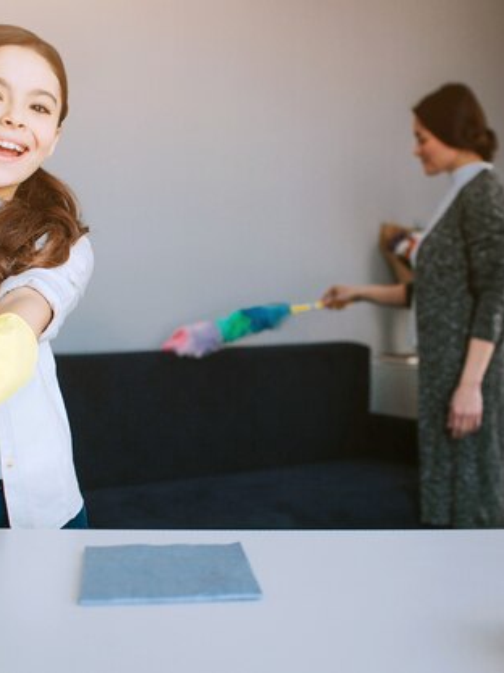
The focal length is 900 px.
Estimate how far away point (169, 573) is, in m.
0.878
